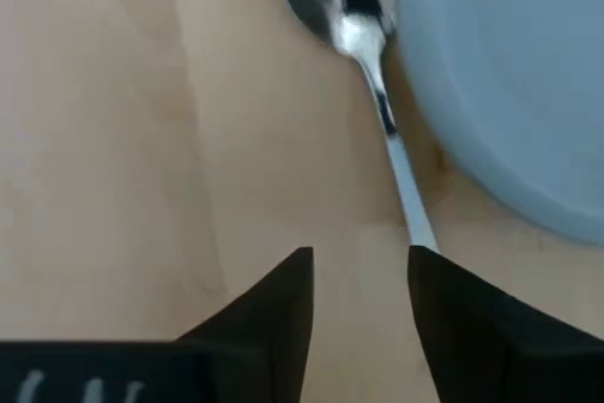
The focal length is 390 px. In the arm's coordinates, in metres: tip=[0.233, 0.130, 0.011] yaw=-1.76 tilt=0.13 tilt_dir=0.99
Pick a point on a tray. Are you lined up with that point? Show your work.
Tray: at (560, 97)
Going straight down, the gripper lands at: (361, 231)
Offset right in the image ≈ 0.056 m
Offset up in the image ≈ 0.043 m
Image right, in the arm's axes = (cos(yaw), sin(yaw)) = (cos(-1.76), sin(-1.76)) = (-0.188, -0.982)
Image up, in the arm's axes = (-sin(yaw), cos(yaw)) = (0.982, -0.188)
Move = offset right × image right + offset up × image up = 0.056 × (-0.188, -0.982) + 0.043 × (0.982, -0.188) = (0.032, -0.063) m
New position = tip + move = (0.233, 0.130) + (0.032, -0.063) = (0.265, 0.067) m
Length of the move = √(0.032² + (-0.063)²) = 0.071 m
Lined up (within 0.02 m)? 0.071 ≥ 0.02, so no
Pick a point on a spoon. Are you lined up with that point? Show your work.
Spoon: at (363, 66)
Going straight down, the gripper lands at: (361, 231)
Offset right in the image ≈ -0.001 m
Offset up in the image ≈ 0.052 m
Image right, in the arm's axes = (cos(yaw), sin(yaw)) = (cos(-1.76), sin(-1.76)) = (-0.188, -0.982)
Image up, in the arm's axes = (-sin(yaw), cos(yaw)) = (0.982, -0.188)
Move = offset right × image right + offset up × image up = -0.001 × (-0.188, -0.982) + 0.052 × (0.982, -0.188) = (0.051, -0.009) m
New position = tip + move = (0.233, 0.130) + (0.051, -0.009) = (0.284, 0.121) m
Length of the move = √(0.051² + (-0.009)²) = 0.052 m
Lined up (within 0.02 m)? 0.052 ≥ 0.02, so no
